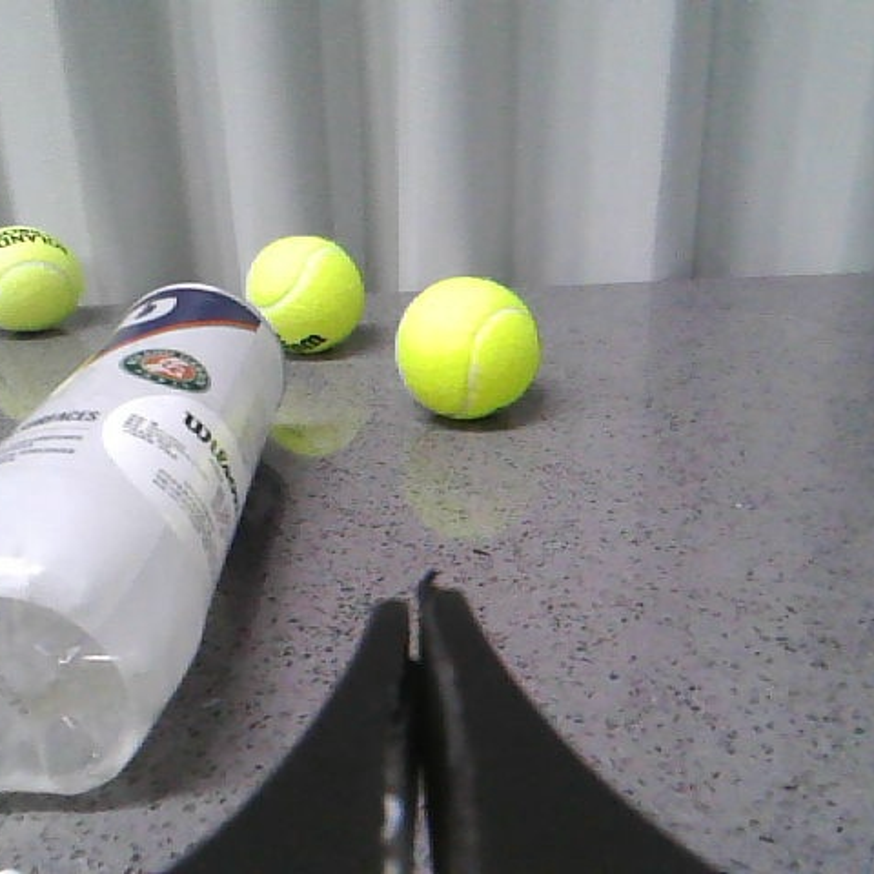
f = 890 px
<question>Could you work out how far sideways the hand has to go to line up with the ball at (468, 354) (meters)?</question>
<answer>right: 0.023</answer>
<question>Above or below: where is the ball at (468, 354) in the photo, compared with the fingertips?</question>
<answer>Above.</answer>
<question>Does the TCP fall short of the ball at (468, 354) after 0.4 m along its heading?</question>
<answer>No.</answer>
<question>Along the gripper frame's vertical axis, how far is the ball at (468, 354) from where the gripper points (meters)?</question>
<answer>down: 0.040</answer>
